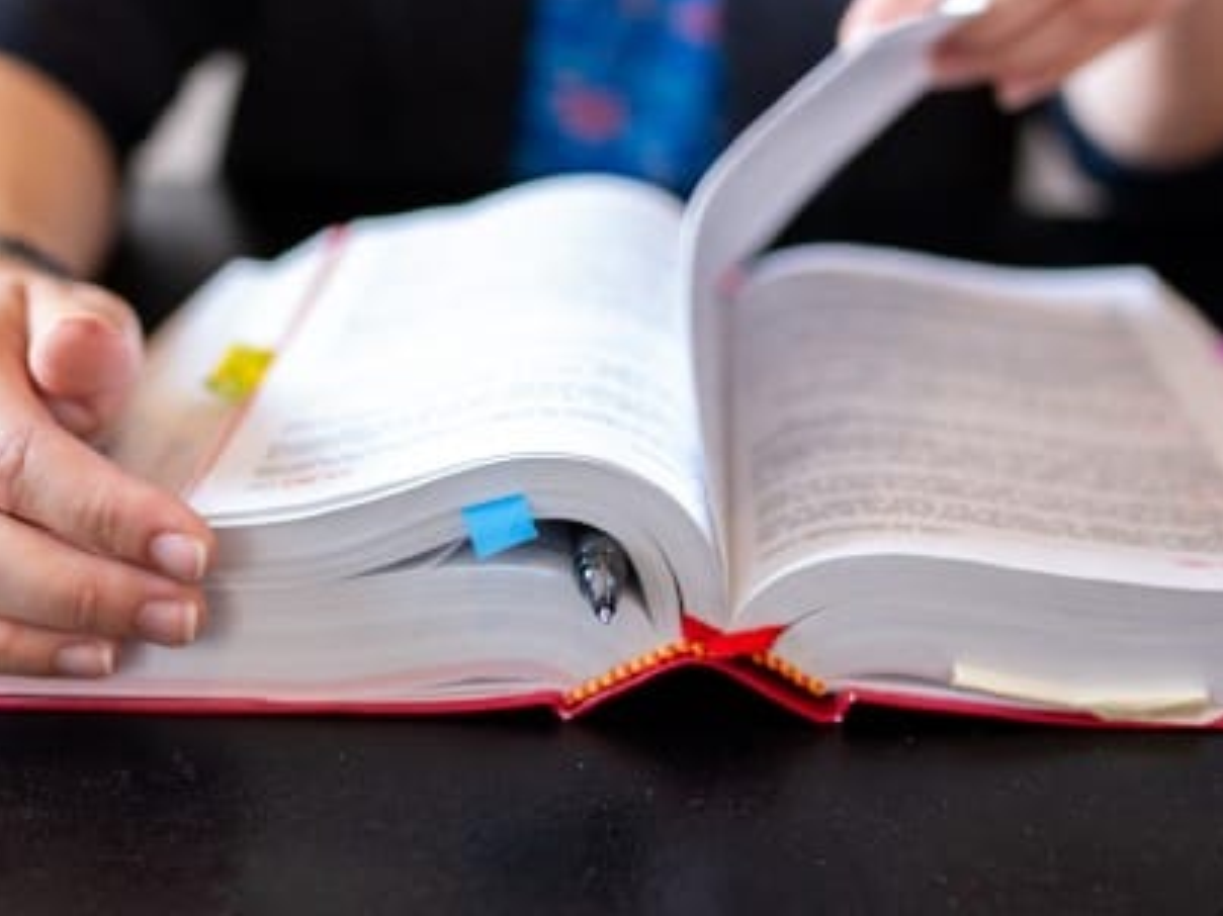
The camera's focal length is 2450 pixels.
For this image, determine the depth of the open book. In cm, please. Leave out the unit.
55.8

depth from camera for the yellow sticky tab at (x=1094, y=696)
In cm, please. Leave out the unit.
51.4

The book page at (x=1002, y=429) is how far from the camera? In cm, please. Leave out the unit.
59.3

